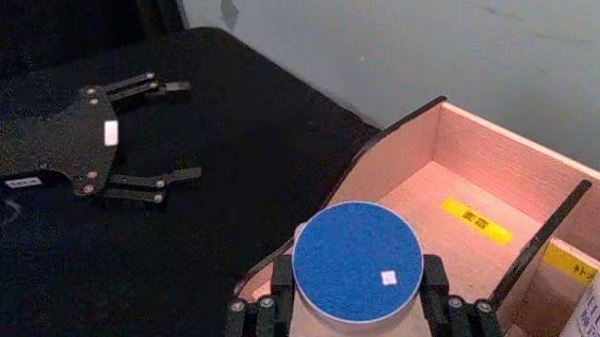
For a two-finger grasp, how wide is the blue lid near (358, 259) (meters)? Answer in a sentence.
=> For the blue lid near (358, 259), the width is 0.044 m.
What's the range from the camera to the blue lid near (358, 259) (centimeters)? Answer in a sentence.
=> The camera sees the blue lid near (358, 259) at a depth of 14.4 cm.
